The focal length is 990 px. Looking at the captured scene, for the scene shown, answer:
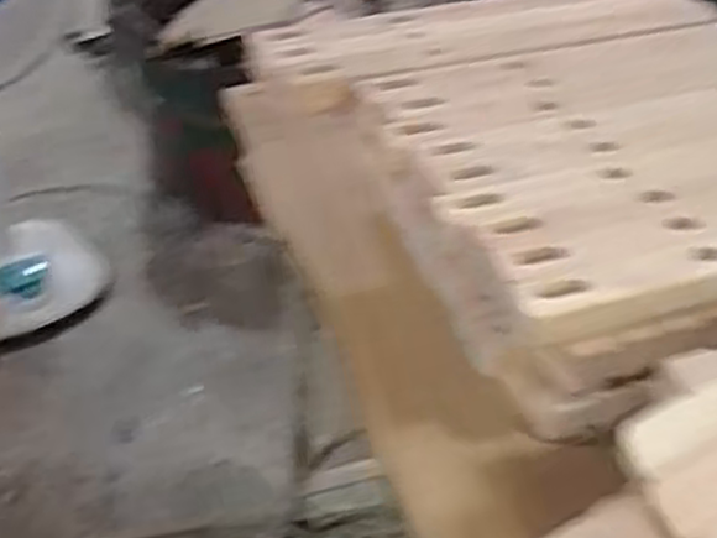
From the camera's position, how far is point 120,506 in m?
1.61

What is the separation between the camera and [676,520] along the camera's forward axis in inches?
17.94

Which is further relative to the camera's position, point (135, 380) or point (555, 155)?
point (135, 380)

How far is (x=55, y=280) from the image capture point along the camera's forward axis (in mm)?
1966

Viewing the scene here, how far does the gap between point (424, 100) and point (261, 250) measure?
53.87 inches

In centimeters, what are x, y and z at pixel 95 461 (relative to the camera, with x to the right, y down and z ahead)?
(-43.9, 32.2, 165.5)

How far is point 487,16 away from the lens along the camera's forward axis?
2.978 ft

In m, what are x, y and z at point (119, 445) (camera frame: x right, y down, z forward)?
(-0.408, 0.301, 1.689)

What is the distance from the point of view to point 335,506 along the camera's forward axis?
161.4 centimetres

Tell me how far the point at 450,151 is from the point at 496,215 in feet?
0.27

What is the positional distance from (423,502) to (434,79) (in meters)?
0.34

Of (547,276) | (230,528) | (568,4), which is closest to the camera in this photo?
(547,276)

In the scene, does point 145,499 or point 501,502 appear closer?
point 501,502

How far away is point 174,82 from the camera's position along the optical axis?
210.2 centimetres

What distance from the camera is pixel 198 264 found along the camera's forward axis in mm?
2153

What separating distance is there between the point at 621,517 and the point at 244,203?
171.0cm

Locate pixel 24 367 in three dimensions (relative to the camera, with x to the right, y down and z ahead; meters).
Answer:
(-0.620, 0.183, 1.835)

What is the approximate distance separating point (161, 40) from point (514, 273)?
1.57 metres

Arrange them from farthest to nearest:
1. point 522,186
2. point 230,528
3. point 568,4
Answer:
1. point 230,528
2. point 568,4
3. point 522,186

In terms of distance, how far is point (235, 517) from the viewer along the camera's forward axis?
1605 millimetres

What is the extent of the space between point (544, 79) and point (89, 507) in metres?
1.12

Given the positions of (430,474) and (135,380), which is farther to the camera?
(135,380)

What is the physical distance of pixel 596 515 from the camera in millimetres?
542
